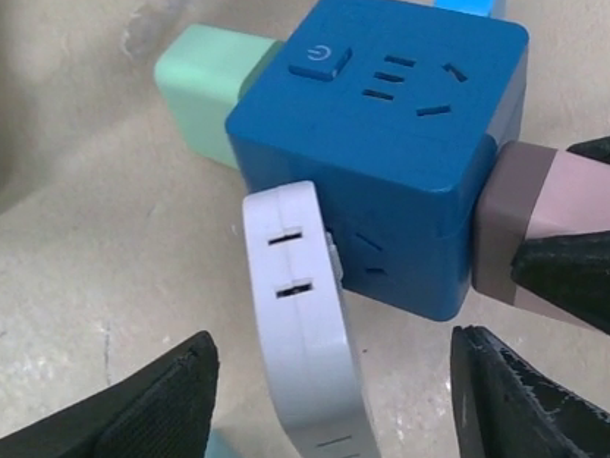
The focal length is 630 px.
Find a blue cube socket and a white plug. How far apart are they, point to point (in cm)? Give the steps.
Blue cube socket: at (377, 113), depth ≈ 14.3 cm
White plug: at (291, 250), depth ≈ 12.6 cm
Difference in the image plane ≈ 3.5 cm
Depth difference = 14.3 - 12.6 = 1.7 cm
Distance = √(difference in the image plane² + depth difference²) = √(3.5² + 1.7²) = 3.9 cm
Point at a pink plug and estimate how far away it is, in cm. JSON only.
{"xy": [555, 194], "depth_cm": 14.1}
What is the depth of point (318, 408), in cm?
11.7
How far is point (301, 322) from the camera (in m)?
0.118
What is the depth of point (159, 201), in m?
0.219
